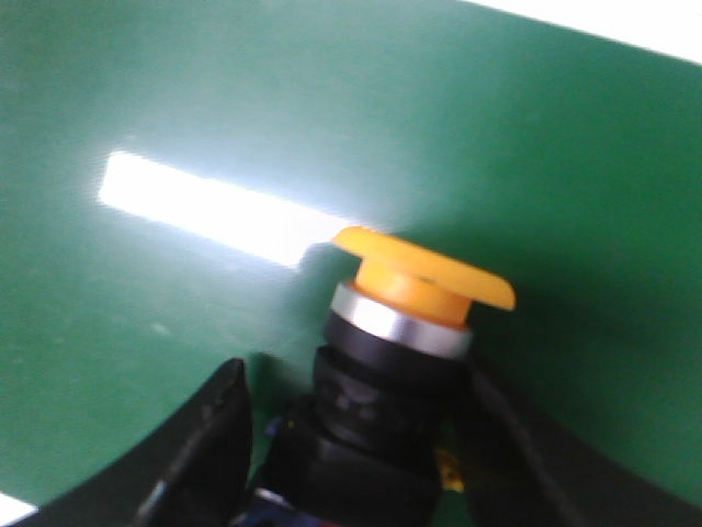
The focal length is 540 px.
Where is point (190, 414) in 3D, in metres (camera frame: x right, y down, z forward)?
(-0.026, 0.027, 0.089)

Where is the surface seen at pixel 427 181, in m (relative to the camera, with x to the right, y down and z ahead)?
(0.019, -0.017, 0.131)

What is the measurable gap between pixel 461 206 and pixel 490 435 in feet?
0.187

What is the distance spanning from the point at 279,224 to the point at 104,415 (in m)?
0.064

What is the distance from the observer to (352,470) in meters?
0.094

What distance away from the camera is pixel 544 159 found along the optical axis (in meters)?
0.129

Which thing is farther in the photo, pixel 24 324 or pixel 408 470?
pixel 24 324

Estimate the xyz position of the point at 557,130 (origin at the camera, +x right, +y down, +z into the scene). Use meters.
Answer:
(0.050, -0.029, 0.129)

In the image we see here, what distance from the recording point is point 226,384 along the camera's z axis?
0.099 meters

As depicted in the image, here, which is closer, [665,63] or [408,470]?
[408,470]

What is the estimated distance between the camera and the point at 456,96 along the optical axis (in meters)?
0.131

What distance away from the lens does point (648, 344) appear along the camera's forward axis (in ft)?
0.418

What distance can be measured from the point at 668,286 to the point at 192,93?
0.123 metres

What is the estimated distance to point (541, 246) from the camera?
12.9 centimetres

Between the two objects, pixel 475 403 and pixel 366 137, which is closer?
pixel 475 403

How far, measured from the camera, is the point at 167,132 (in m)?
0.135

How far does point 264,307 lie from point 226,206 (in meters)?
0.027

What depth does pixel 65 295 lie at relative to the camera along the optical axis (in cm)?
13.6

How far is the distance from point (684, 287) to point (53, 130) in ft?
0.518

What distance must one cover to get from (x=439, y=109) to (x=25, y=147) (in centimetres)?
10.4

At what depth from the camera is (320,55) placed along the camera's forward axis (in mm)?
133
